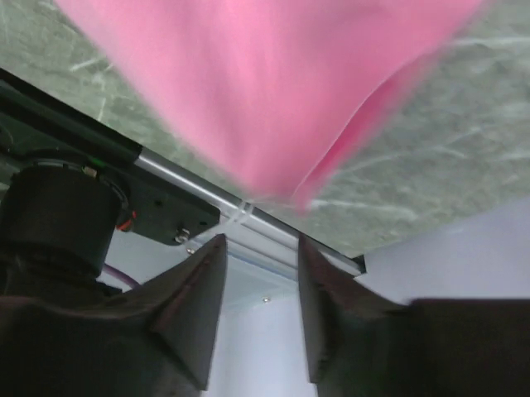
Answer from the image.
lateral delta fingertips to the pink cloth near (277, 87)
Right by 0.8 cm.
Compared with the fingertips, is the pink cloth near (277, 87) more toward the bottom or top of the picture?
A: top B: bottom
A
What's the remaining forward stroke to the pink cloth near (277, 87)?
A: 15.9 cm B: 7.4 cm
B
